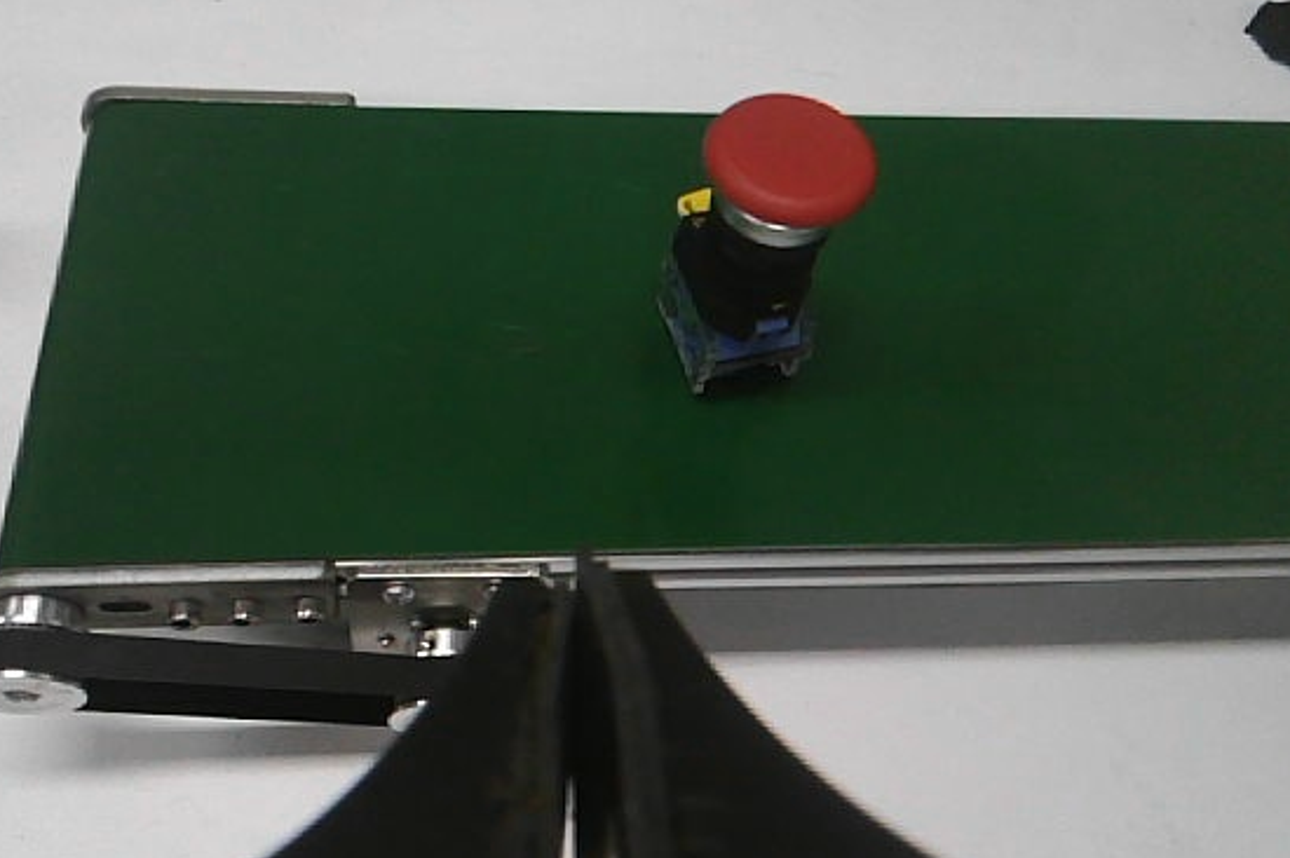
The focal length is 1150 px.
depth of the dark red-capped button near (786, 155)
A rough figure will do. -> Around 25cm
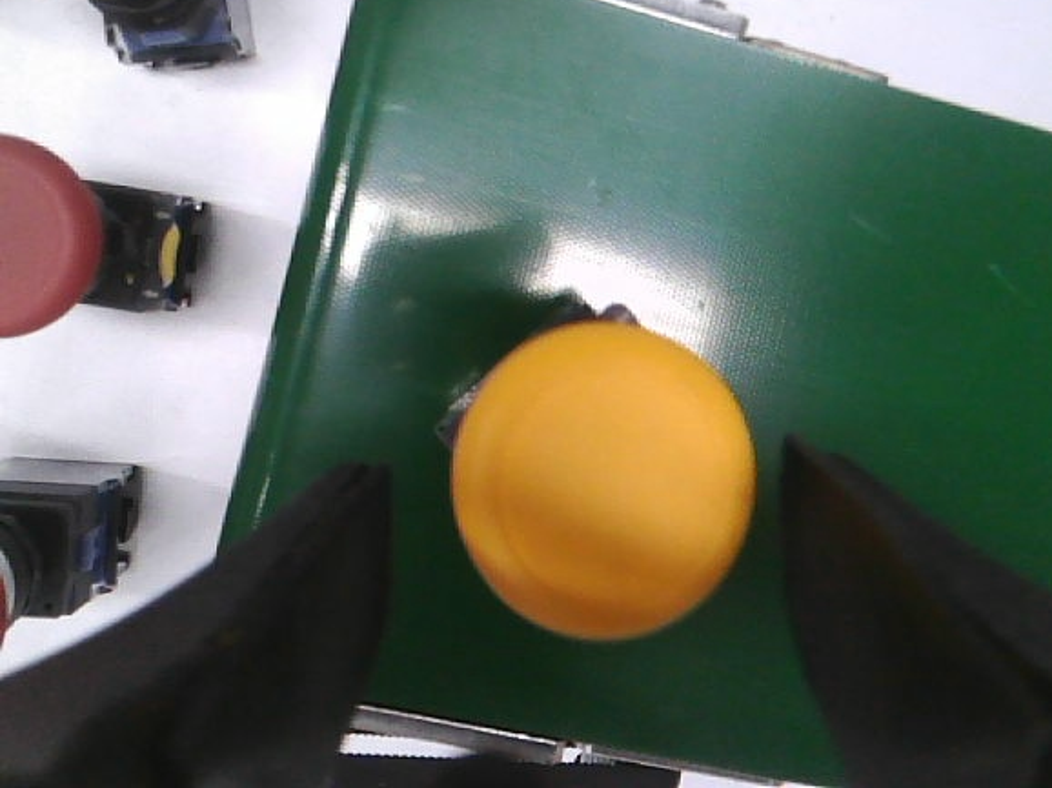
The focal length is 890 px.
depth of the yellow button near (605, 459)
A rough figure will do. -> Around 12cm
